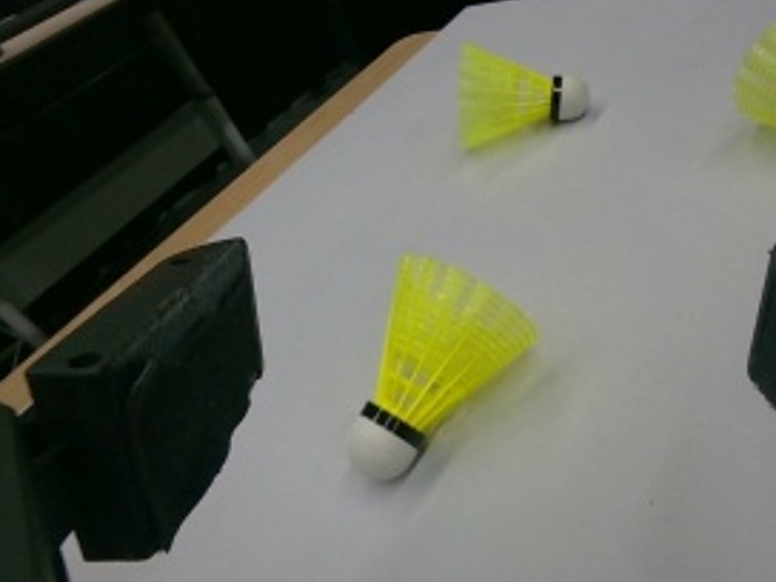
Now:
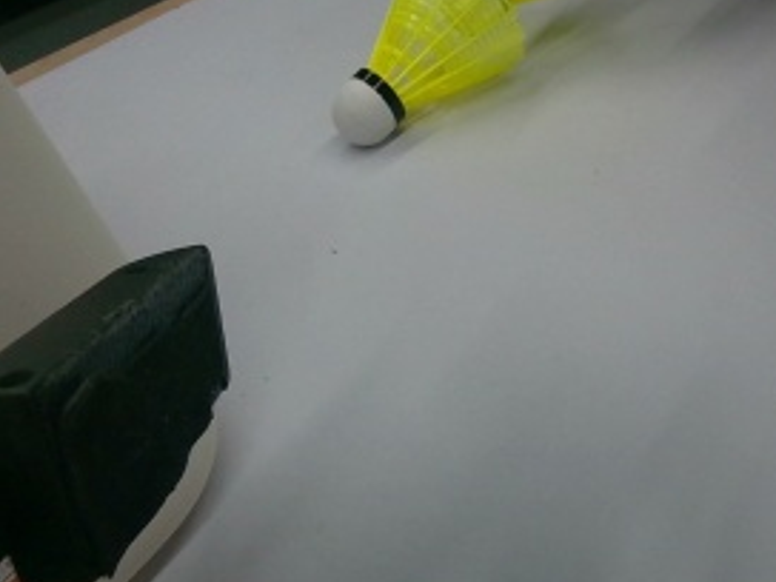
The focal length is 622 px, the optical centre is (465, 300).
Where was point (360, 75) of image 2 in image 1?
[363, 413]
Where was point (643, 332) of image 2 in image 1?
out of view
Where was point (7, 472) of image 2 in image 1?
on the gripper
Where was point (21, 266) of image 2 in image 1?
out of view
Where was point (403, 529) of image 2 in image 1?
out of view
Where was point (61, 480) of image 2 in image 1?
on the gripper
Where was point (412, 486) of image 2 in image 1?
out of view
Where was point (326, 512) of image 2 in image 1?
out of view
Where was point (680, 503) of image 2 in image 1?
out of view
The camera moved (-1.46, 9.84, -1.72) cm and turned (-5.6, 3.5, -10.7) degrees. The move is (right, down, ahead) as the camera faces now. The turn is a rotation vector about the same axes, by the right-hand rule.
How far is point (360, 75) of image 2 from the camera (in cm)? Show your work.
Match in image 1: (363, 413)
Lens distortion: small
Without the rotation = (363, 413) rotated by (5.6, -3.5, 10.7) degrees = (311, 328)
Disparity in y = 328 - 75 = 253 px
Pixels from centre = 328 - 300 = 28 px
Depth = (focal length * move down - pixels from centre * move ahead) / disparity = (622 * 9.84 - 28 * (-1.72)) / 253 = (6120.48 - (-48.16)) / 253 = 6168.64 / 253 = 24.4 cm
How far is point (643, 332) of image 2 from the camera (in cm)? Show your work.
Match in image 1: out of view, so can't triangulate
Depth by eye ≈ 16.9 cm
